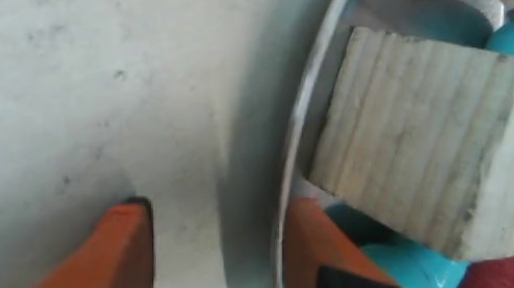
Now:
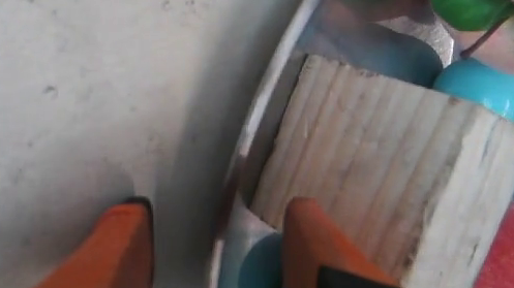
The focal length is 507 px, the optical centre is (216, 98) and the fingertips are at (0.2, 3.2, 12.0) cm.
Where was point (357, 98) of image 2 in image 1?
[406, 64]
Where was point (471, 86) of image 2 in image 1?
out of view
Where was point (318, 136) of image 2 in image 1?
[369, 104]
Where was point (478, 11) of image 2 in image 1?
out of view
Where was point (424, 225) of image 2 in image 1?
[482, 181]
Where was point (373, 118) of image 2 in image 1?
[424, 81]
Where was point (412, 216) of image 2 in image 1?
[469, 173]
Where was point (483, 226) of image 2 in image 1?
out of view
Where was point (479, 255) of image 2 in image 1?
out of view
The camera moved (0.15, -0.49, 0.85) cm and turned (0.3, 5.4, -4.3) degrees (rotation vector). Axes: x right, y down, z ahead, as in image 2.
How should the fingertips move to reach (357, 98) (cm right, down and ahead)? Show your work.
In image 1: (406, 64)
Lens distortion: small
With the camera's turn undone = (406, 64) rotated by (-0.3, -5.4, 4.3) degrees = (355, 80)
Disparity in y = 80 - 98 = -18 px
Pixels from centre = 80 - 98 = -18 px
Depth = (focal length * move down - pixels from centre * move ahead) / disparity = (507 * (-0.49) - (-18) * 0.85) / (-18) = (-248.43 - (-15.3)) / (-18) = -233.13 / (-18) = 13.0 cm
Right of the camera = (x - centre x) * depth / focal length = (357 - 216) * 13.0 / 507 = 3.6 cm
Down from the camera = (y - centre y) * depth / focal length = (98 - 98) * 13.0 / 507 = 0.0 cm
From the fingertips = (right, down, depth) - fingertips = (3.6, 0.0, 13.0) - (0.2, 3.2, 12.0) = (3.4, -3.2, 1.0) cm
Between the fingers? no
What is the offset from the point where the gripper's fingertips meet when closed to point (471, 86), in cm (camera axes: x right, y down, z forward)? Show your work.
In image 1: out of view, so can't triangulate
Depth ≈ 18.2 cm
Right of the camera ≈ 9.0 cm
Down from the camera ≈ -0.5 cm
From the fingertips = (right, down, depth) - fingertips = (9.0, -0.5, 18.2) - (0.2, 3.2, 12.0) = (8.8, -3.7, 6.2) cm
Between the fingers? no
